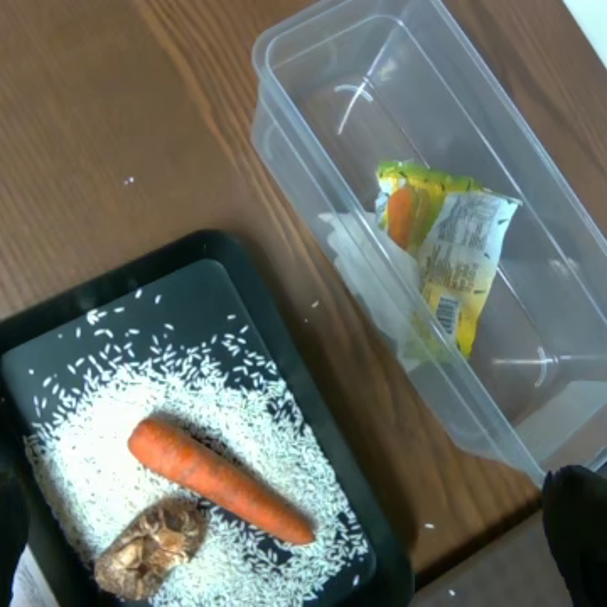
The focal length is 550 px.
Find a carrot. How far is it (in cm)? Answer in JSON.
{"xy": [166, 447], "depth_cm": 33.2}
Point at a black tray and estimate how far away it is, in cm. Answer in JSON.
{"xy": [4, 348], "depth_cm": 34.0}
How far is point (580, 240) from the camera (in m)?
0.358
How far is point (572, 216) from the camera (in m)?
0.354
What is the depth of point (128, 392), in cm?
35.8
